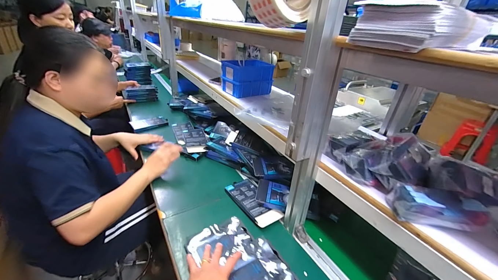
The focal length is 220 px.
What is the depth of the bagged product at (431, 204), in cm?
36.8
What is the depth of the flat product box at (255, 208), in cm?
68.1
